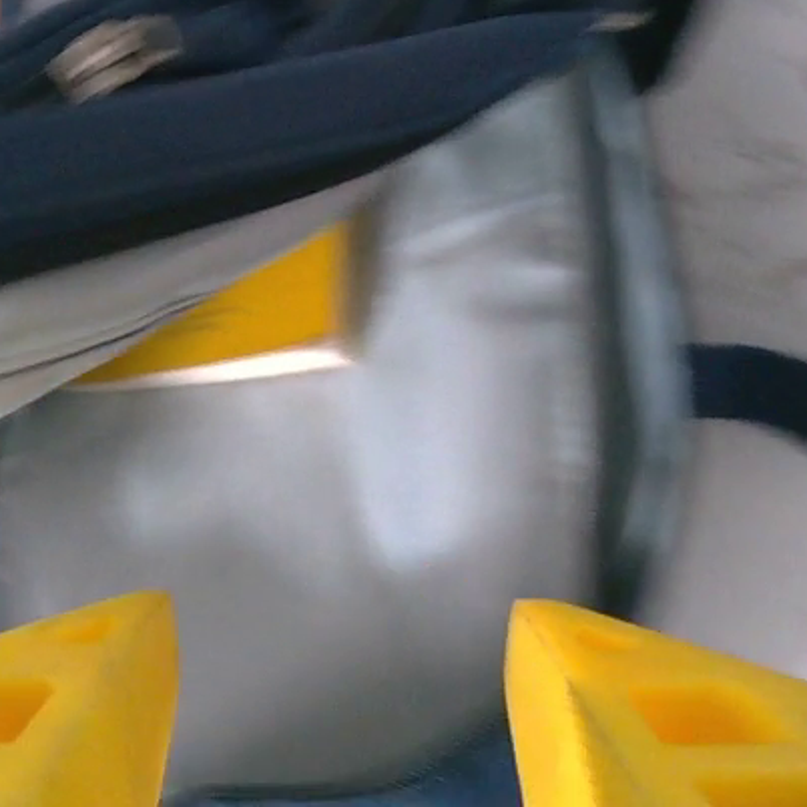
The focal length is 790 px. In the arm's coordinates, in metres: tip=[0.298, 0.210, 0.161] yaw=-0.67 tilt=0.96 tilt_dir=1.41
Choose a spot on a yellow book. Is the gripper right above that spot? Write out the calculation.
Yellow book: pixel (274, 324)
Spot straight below the gripper: (660, 636)
Offset right in the picture ≈ -0.099 m
Offset up in the picture ≈ 0.095 m
Picture right, in the arm's axes = (cos(yaw), sin(yaw)) = (cos(-0.67), sin(-0.67)) = (0.784, -0.621)
Picture up, in the arm's axes = (-sin(yaw), cos(yaw)) = (0.621, 0.784)
Move = offset right · picture right + offset up · picture up = -0.099 · (0.784, -0.621) + 0.095 · (0.621, 0.784) = (-0.019, 0.136) m
Target = tip + move = (0.298, 0.210) + (-0.019, 0.136) = (0.279, 0.346) m
Distance to move = √((-0.019)² + 0.136²) = 0.137 m
Lined up (within 0.02 m)? 0.137 ≥ 0.02, so no
